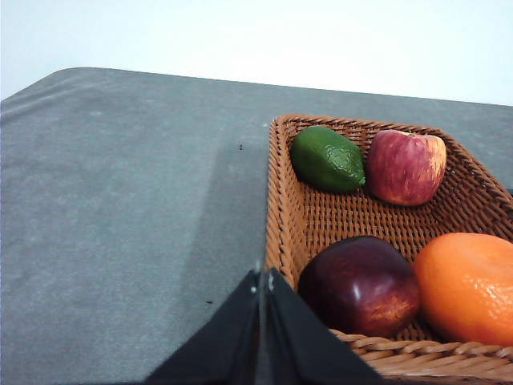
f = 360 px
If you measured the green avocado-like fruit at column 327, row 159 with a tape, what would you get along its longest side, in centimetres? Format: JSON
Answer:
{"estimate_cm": 8.1}
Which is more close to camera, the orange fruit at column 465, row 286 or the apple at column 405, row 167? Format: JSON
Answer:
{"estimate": "orange fruit"}
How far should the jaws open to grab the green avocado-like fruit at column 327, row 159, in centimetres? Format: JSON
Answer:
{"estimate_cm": 5.7}
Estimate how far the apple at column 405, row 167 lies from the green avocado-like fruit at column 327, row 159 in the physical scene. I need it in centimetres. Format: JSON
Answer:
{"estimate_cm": 6.9}
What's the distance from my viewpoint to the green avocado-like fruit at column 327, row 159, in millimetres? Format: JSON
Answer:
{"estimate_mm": 346}
